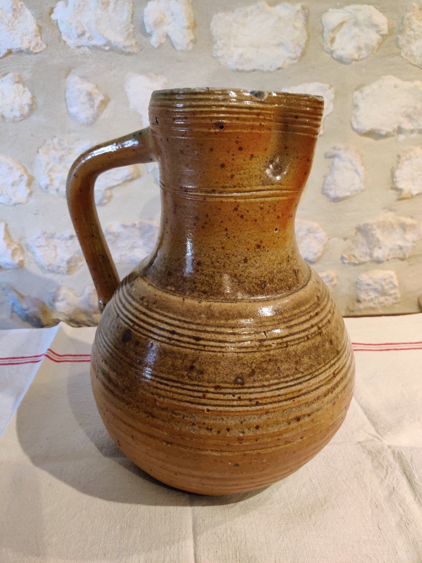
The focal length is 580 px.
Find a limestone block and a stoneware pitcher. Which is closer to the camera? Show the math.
Limestone block: at (353, 31), depth: about 58.9 cm
Stoneware pitcher: at (216, 296), depth: about 36.9 cm
Compare the depths: 36.9 < 58.9
Closer to the camera: stoneware pitcher
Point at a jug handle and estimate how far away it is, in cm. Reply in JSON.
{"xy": [87, 208], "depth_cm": 43.4}
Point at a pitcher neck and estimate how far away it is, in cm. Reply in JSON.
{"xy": [230, 189], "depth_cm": 35.8}
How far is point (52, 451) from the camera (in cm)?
47.6
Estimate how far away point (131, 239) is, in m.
0.68
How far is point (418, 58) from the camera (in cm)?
60.6
